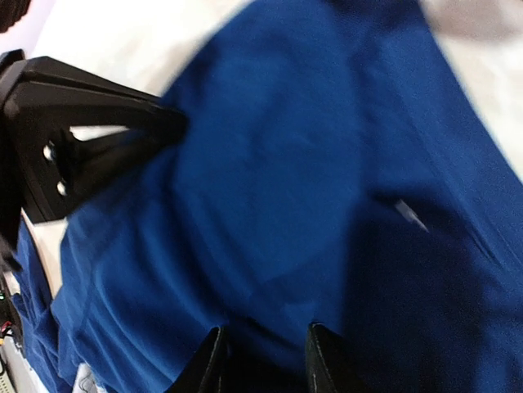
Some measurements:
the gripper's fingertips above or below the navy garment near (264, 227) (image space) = below
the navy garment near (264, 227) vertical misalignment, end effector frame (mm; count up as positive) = 34
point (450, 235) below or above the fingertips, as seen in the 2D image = above
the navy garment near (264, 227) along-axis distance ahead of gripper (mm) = 25
